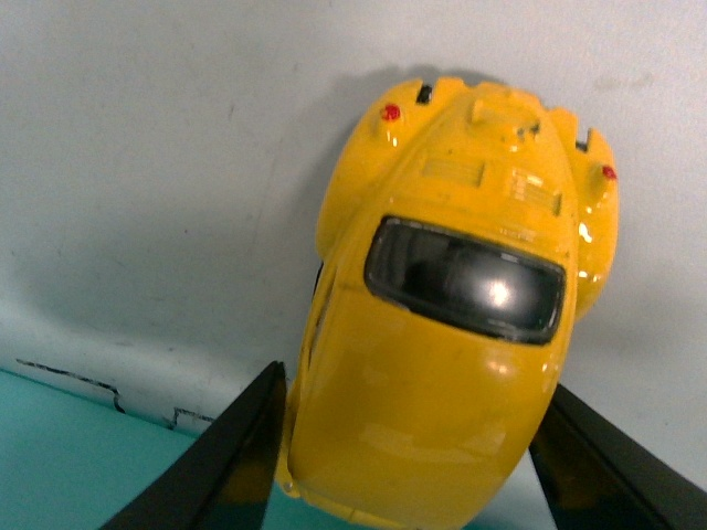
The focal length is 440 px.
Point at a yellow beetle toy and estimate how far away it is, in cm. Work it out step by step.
Position in the image: (442, 332)
Endpoints: (320, 270), (567, 347)
Size in the image = √((567 - 320)² + (347 - 270)²) = 259 px
True size ≈ 4.1 cm
Depth = focal length · true size / size in the image = 440 · 4.1 / 259 = 7.0 cm
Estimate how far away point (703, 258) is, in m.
0.083
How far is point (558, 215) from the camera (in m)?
0.067
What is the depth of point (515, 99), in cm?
6.9
